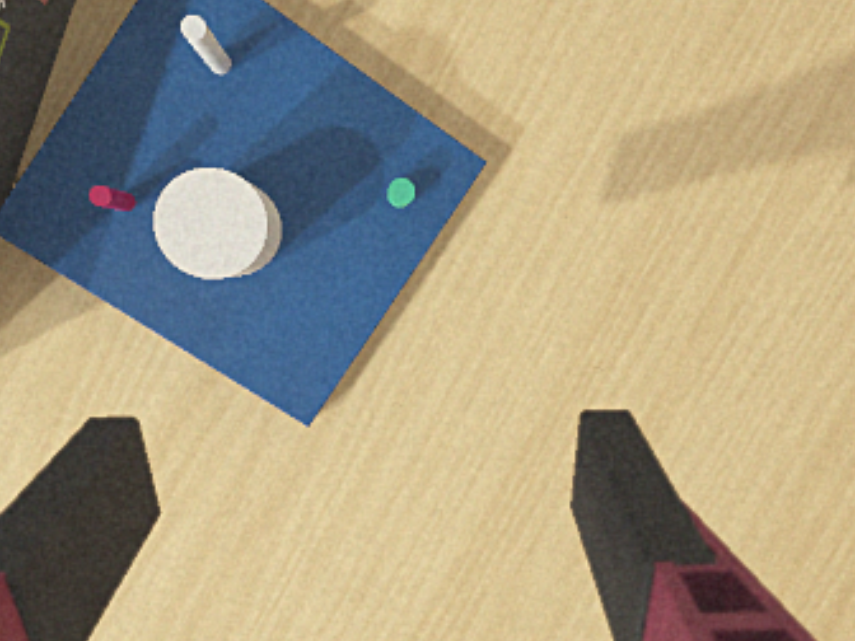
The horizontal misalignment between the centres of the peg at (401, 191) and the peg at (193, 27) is 0.061 meters.
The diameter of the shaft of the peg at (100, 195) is 0.005 meters.
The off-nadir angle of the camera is 8°.
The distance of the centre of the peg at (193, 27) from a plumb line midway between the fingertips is 0.093 meters.
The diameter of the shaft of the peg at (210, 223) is 0.027 meters.
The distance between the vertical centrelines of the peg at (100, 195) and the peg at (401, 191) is 0.077 meters.
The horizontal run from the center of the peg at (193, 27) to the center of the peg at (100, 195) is 0.047 meters.
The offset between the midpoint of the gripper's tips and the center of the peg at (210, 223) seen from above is 0.053 meters.
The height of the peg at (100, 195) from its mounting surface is 0.016 meters.
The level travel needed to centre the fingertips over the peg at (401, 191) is 0.050 meters.
